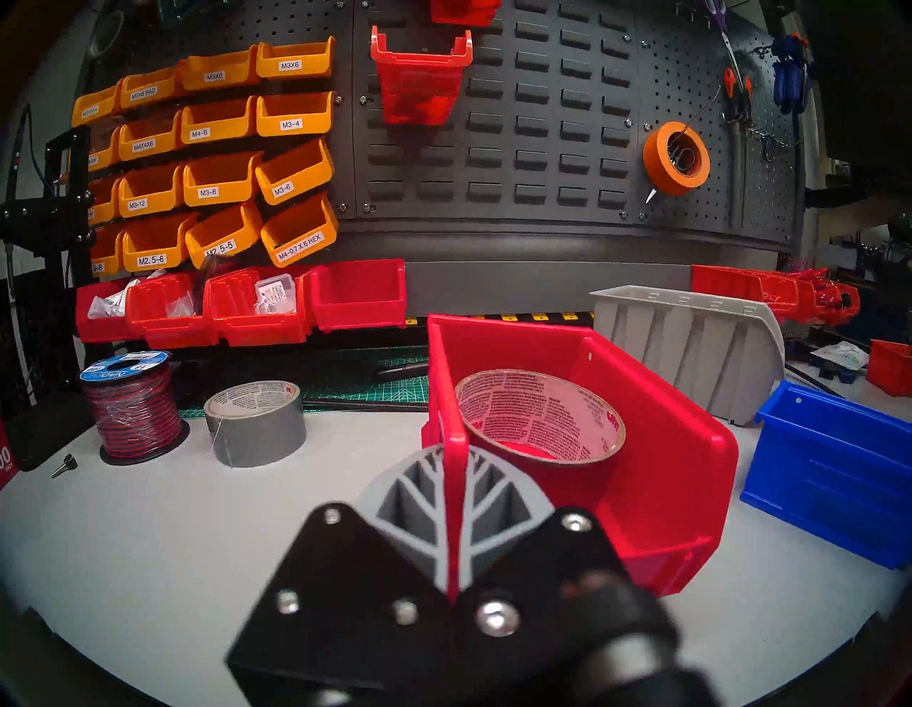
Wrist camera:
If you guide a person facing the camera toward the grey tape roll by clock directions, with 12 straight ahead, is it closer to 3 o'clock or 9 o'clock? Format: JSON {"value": "3 o'clock"}
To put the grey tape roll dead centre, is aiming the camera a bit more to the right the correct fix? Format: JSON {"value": "no"}
